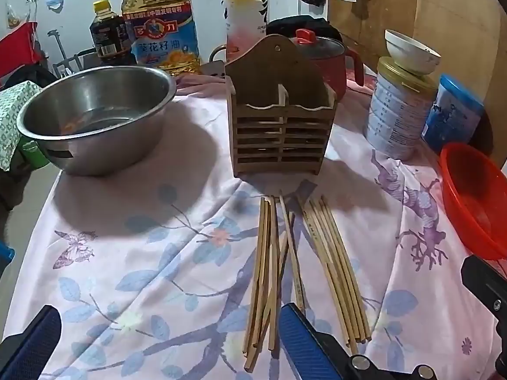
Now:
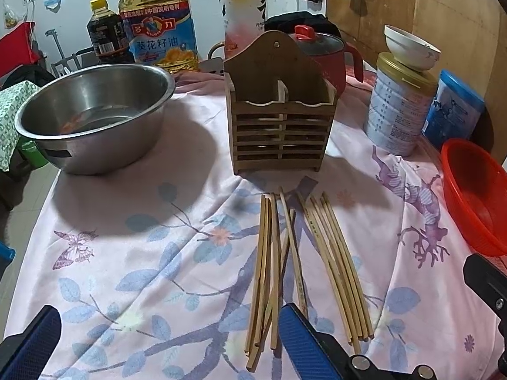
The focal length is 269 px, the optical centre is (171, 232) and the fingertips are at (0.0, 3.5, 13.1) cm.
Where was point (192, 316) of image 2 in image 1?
[191, 316]
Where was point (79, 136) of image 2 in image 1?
[81, 137]
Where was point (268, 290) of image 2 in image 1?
[266, 292]
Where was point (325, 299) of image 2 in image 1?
[323, 301]
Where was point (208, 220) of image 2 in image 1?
[207, 221]
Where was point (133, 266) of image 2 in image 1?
[133, 267]
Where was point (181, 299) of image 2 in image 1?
[180, 299]
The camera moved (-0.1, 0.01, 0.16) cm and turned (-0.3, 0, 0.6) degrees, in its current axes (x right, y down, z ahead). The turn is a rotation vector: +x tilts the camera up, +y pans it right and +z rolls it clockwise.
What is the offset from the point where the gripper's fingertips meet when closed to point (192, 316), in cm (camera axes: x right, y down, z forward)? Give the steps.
Same point in image 1: (191, 316)
Lens distortion: small
Corrected for the turn = (191, 316) rotated by (0.3, 0, -0.6) degrees = (192, 314)
Parallax in y = 314 - 316 = -2 px, too small to triangulate
Estimated depth ≈ 27.7 cm
Right of the camera ≈ 2.3 cm
Down from the camera ≈ 9.0 cm
From the fingertips = (right, down, depth) - fingertips = (2.3, 9.0, 27.7) - (0.0, 3.5, 13.1) = (2.3, 5.5, 14.6) cm
Is that point where the fingertips would close? no
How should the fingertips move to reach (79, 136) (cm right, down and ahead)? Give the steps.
Same point in image 1: (81, 137)
Lens distortion: too large to triangulate
Estimated depth ≈ 31.0 cm
Right of the camera ≈ -11.5 cm
Down from the camera ≈ -12.0 cm
From the fingertips = (right, down, depth) - fingertips = (-11.5, -12.0, 31.0) - (0.0, 3.5, 13.1) = (-11.5, -15.5, 17.9) cm
Is that point where the fingertips would close? no
